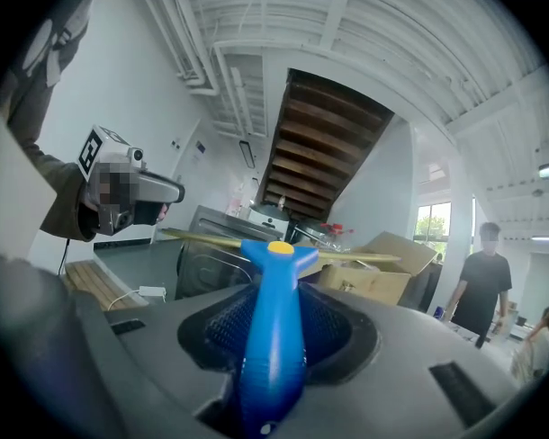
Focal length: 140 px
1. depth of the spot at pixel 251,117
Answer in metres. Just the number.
2.07
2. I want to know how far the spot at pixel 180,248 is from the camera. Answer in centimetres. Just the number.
198
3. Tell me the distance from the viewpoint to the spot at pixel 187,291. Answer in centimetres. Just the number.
70
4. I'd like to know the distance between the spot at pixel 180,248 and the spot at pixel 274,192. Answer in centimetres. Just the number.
192
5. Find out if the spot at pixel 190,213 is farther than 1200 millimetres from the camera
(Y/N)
Y.
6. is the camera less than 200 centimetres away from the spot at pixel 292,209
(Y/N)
N.
